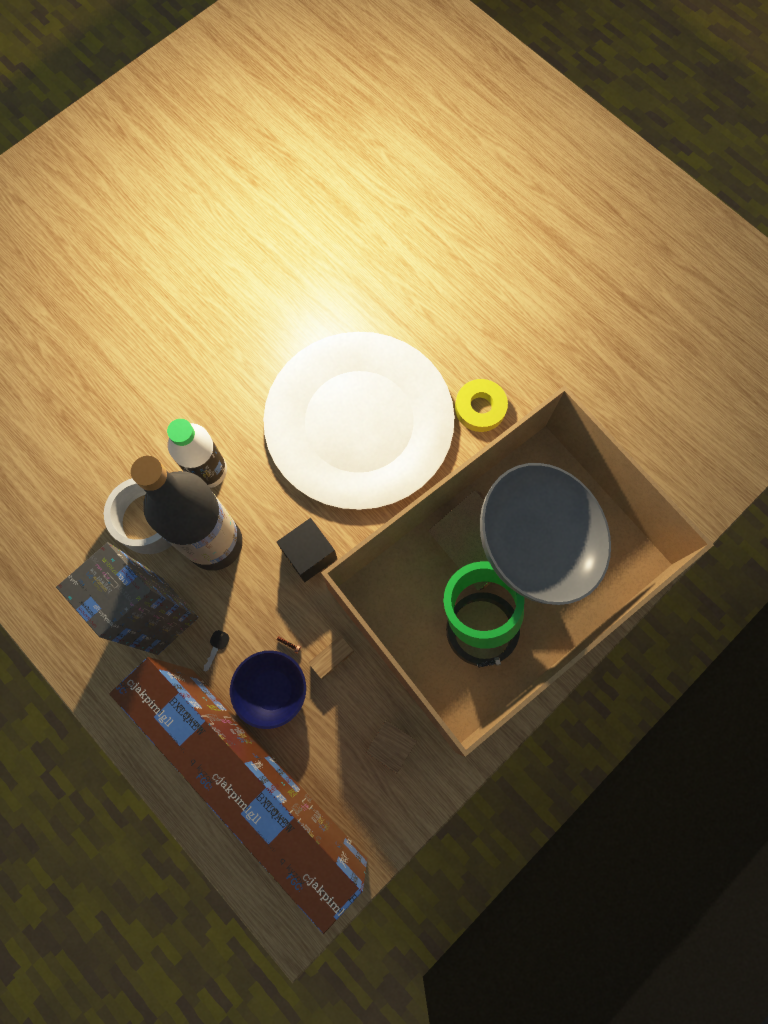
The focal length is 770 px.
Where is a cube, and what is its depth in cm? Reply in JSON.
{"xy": [307, 549], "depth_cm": 96.3}
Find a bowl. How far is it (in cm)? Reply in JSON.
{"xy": [545, 534], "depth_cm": 93.1}
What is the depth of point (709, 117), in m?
2.119
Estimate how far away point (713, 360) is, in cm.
109.1
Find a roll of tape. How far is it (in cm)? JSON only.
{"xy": [486, 393], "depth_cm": 105.9}
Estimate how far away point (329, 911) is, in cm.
72.8
